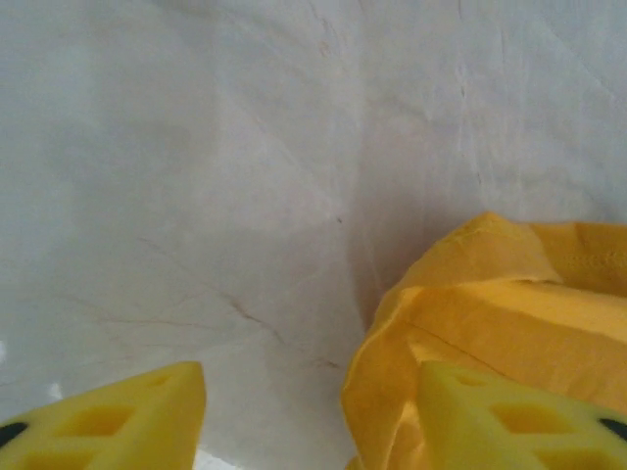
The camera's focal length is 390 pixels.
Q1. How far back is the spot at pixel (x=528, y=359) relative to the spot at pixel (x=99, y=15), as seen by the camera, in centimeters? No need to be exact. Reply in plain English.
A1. It's 4 cm deeper.

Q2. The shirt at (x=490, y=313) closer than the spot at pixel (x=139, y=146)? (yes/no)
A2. no

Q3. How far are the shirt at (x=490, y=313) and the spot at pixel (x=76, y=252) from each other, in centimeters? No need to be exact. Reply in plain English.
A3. My estimate is 12 cm.

